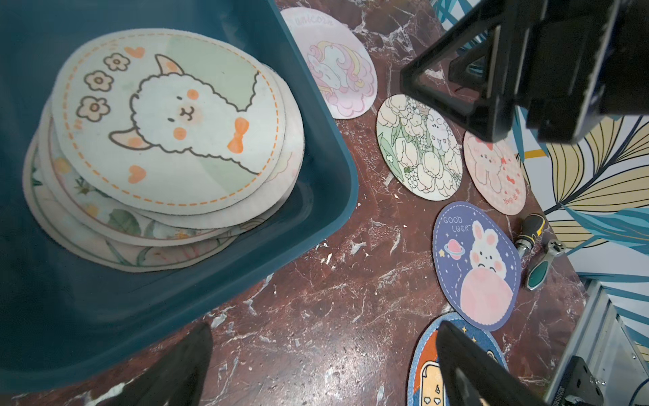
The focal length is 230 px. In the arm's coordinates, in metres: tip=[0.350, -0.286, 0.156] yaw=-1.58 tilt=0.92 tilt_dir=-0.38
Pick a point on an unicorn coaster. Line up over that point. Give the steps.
Unicorn coaster: pixel (334, 54)
Spot straight below the gripper: (260, 310)
Gap right in the image: about 0.076 m
Gap up in the image: about 0.336 m
Image right, in the arm's axes = (cos(yaw), sin(yaw)) = (cos(-1.58), sin(-1.58)) = (-0.009, -1.000)
Image up, in the arm's axes = (-sin(yaw), cos(yaw)) = (1.000, -0.009)
Move = gap right * image right + gap up * image up = 0.076 * (-0.009, -1.000) + 0.336 * (1.000, -0.009) = (0.335, -0.079) m
Goal = tip + move = (0.350, -0.286) + (0.335, -0.079) = (0.685, -0.365) m
Distance to move = sqrt(0.335^2 + (-0.079)^2) = 0.344 m
Lined up before moving (within 0.02 m)? 0.344 >= 0.02, so no
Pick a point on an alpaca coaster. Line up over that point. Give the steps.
Alpaca coaster: pixel (167, 107)
Spot straight below the gripper: (260, 310)
Gap right in the image: about -0.102 m
Gap up in the image: about 0.156 m
Image right, in the arm's axes = (cos(yaw), sin(yaw)) = (cos(-1.58), sin(-1.58)) = (-0.009, -1.000)
Image up, in the arm's axes = (-sin(yaw), cos(yaw)) = (1.000, -0.009)
Move = gap right * image right + gap up * image up = -0.102 * (-0.009, -1.000) + 0.156 * (1.000, -0.009) = (0.157, 0.101) m
Goal = tip + move = (0.350, -0.286) + (0.157, 0.101) = (0.507, -0.185) m
Distance to move = sqrt(0.157^2 + 0.101^2) = 0.187 m
Lined up before moving (within 0.02 m)? 0.187 >= 0.02, so no
